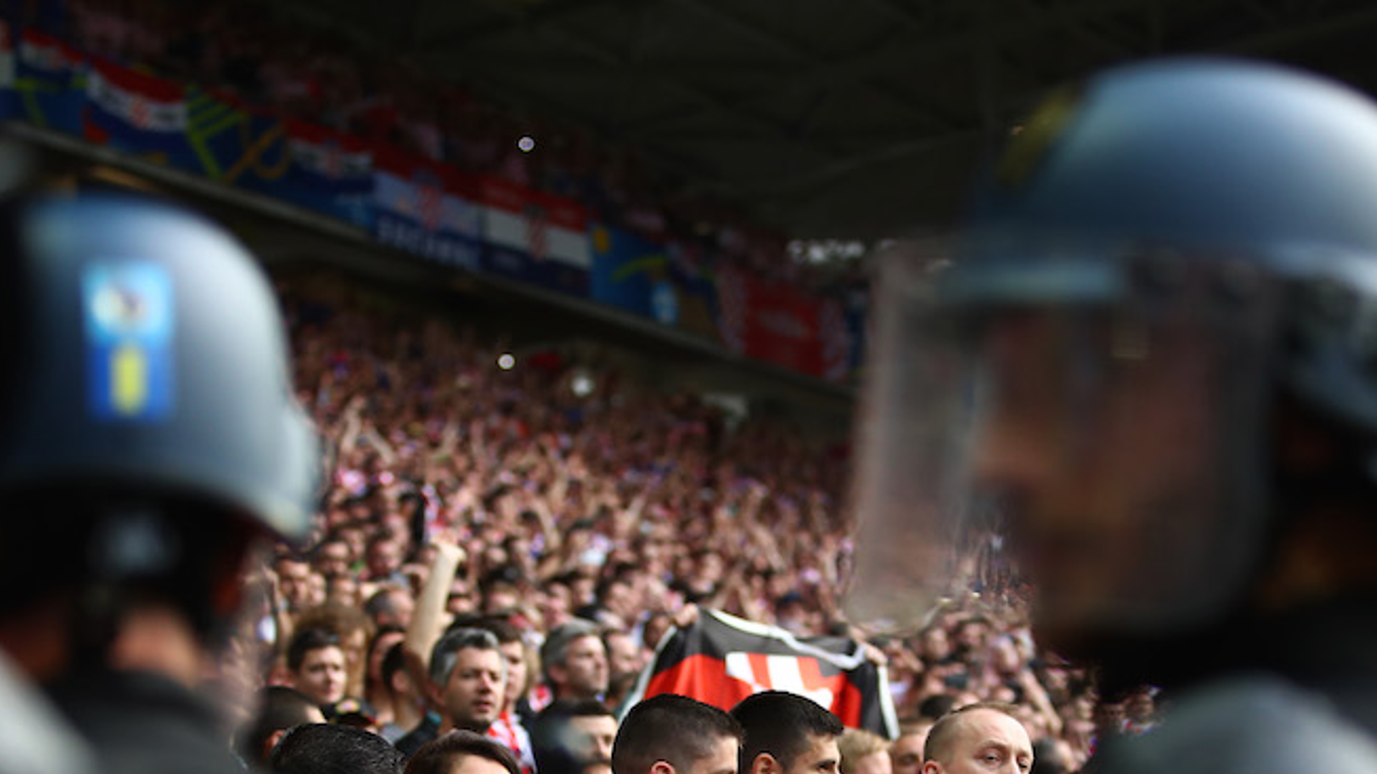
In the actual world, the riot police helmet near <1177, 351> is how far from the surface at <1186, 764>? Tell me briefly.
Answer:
Estimated: 0.23 metres.
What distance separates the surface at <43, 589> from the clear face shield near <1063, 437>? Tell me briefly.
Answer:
0.57 metres
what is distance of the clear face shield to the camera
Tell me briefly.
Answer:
1.55 metres or so.
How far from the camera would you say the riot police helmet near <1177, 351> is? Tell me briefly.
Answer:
About 1.52 metres.
